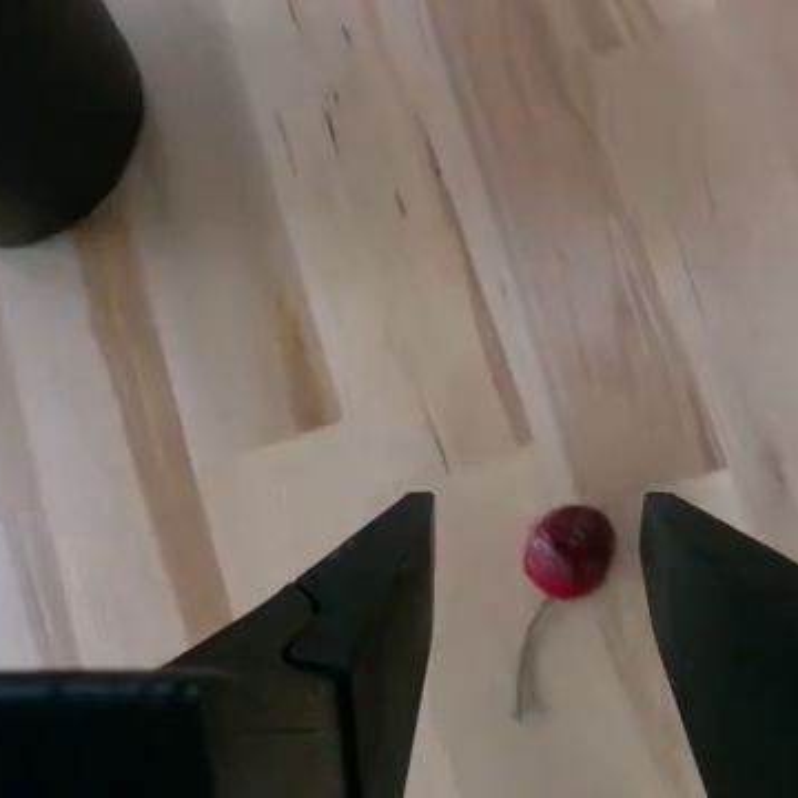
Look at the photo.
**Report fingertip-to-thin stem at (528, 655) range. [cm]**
8.4

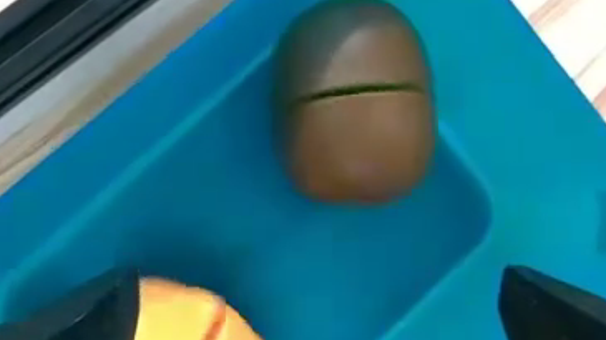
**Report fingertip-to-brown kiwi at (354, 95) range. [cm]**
6.7

